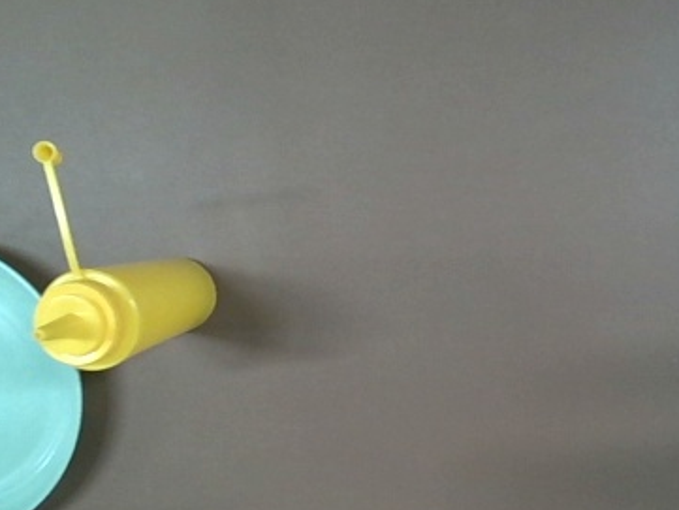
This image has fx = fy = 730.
<question>Can you estimate how far the spot at x=185, y=420 is from the spot at x=318, y=435? Answer in inches.</question>
<answer>roughly 3.5 inches</answer>
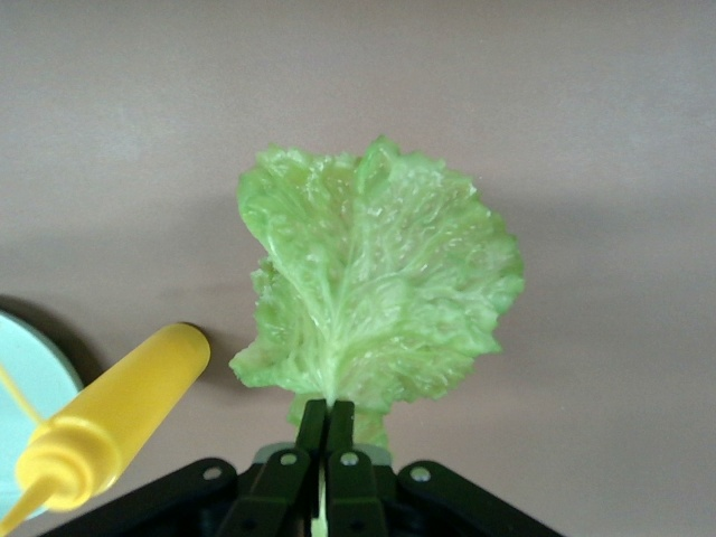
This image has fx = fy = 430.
<question>Can you estimate how far the spot at x=629, y=125 is from the spot at x=59, y=130? Answer in inches.</question>
<answer>roughly 16.2 inches</answer>
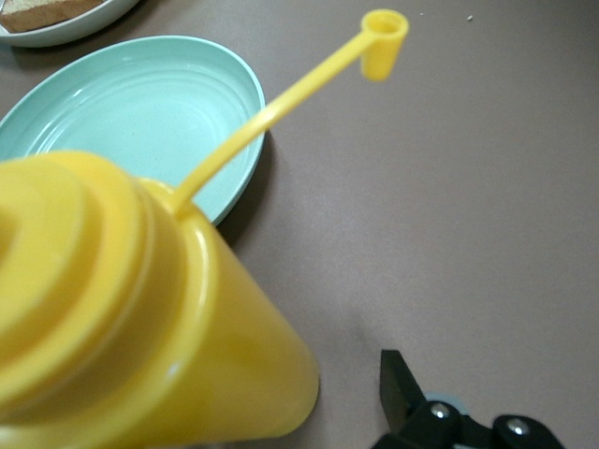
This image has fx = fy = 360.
<question>Can you estimate how far the spot at x=446, y=266 is from the spot at x=566, y=94? Answer in inches.</question>
<answer>roughly 5.7 inches</answer>
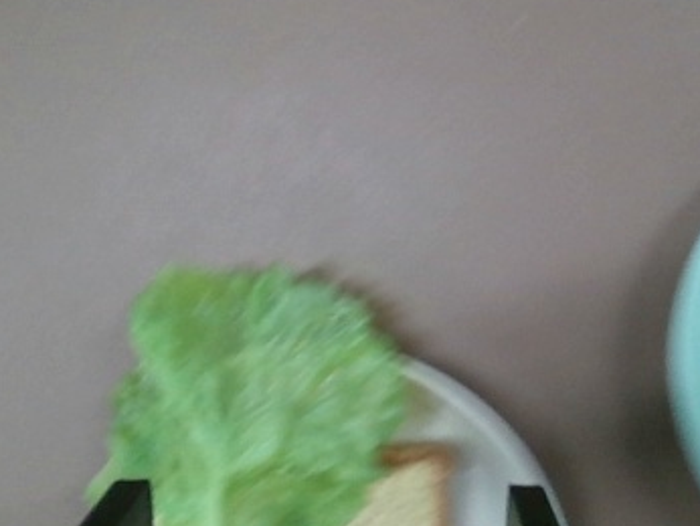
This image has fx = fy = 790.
<question>Can you estimate how far the spot at x=316, y=442 is from the spot at x=251, y=75? Answer in inches.</question>
<answer>roughly 6.2 inches</answer>
